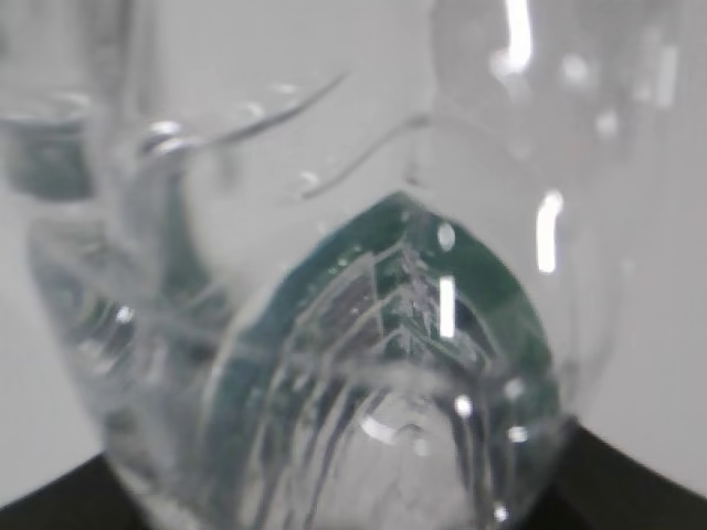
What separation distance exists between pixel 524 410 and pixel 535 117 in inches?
12.49

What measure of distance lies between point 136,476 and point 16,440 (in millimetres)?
372

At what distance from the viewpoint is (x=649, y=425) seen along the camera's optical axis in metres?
0.325

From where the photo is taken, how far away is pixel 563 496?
0.064m

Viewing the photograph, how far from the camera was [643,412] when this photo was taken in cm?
32.8

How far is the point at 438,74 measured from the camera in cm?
36.4

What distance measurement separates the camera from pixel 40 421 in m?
0.383

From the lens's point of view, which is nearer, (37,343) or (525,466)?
(525,466)

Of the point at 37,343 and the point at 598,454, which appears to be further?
the point at 37,343

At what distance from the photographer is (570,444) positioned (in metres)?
0.079

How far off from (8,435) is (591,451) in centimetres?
40.0

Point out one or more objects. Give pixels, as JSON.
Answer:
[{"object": "green label", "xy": [380, 250]}]

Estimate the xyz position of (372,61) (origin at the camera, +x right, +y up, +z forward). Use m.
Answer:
(0.011, 0.119, 0.353)

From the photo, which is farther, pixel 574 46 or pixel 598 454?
pixel 574 46

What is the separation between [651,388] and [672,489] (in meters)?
0.304

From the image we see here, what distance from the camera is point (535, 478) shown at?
0.242 ft

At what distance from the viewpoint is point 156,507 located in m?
0.064

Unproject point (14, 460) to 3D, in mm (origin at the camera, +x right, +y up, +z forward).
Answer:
(-231, -147, 369)
